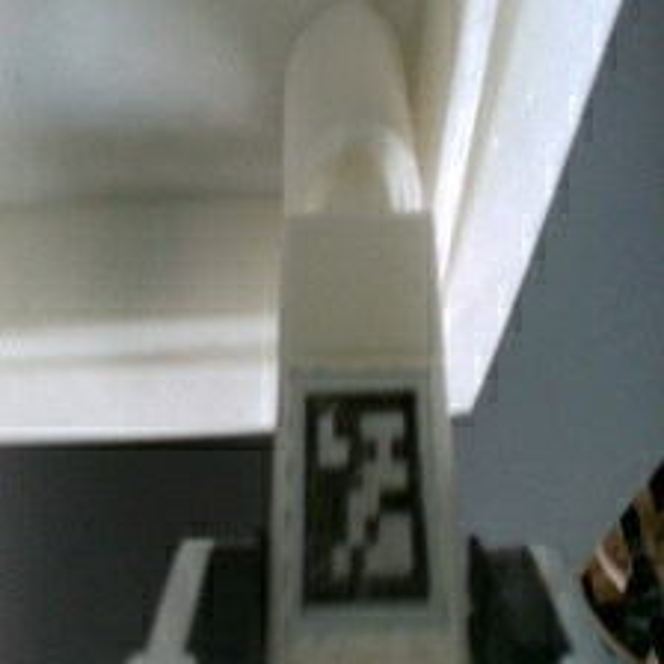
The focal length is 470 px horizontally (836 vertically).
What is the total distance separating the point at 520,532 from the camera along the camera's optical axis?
279 mm

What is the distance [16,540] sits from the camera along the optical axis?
9.05 inches

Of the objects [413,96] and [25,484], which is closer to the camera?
[413,96]

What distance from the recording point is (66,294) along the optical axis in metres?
0.127

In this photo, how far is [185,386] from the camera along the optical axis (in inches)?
5.38

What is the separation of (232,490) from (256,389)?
0.321ft

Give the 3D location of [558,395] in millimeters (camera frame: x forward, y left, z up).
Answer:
(213, -101, -18)

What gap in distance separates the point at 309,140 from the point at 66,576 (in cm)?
23.4

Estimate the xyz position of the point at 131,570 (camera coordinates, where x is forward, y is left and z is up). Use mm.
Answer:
(257, 112, -75)

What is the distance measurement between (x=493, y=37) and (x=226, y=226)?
80 mm

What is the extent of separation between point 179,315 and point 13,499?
0.462ft

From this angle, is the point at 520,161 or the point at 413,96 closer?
the point at 520,161

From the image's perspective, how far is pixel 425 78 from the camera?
12.0 cm

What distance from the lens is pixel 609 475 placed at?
25.6 cm

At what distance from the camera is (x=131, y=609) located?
0.281 m

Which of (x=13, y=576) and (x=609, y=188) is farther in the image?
(x=13, y=576)

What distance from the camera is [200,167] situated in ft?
0.442

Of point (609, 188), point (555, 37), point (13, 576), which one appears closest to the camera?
point (555, 37)

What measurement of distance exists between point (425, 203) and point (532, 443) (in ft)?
0.474

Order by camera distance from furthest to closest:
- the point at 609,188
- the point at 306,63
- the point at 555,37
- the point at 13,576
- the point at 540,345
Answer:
the point at 13,576
the point at 540,345
the point at 609,188
the point at 306,63
the point at 555,37

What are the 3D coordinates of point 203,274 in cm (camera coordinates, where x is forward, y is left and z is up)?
(13.3, 3.8, 0.8)

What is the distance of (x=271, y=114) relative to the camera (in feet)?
0.423

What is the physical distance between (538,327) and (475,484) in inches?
2.94
